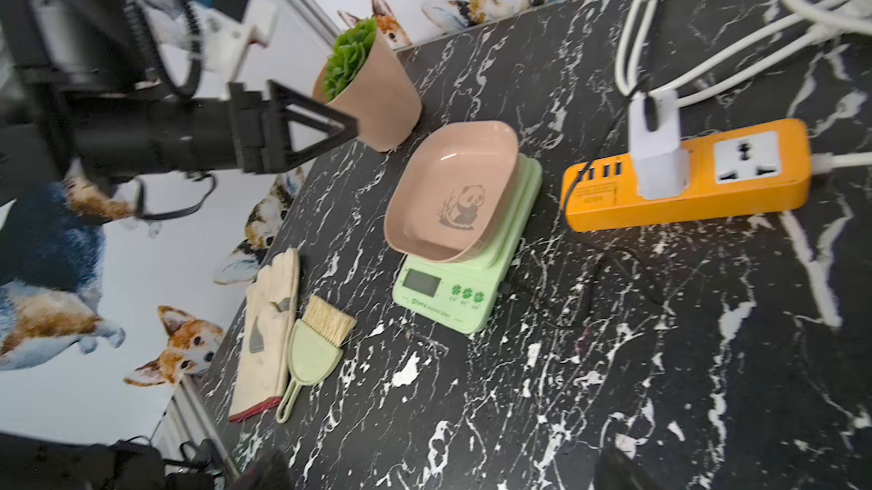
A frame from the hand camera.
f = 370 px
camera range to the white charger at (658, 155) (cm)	23.7
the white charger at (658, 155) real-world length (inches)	2.8
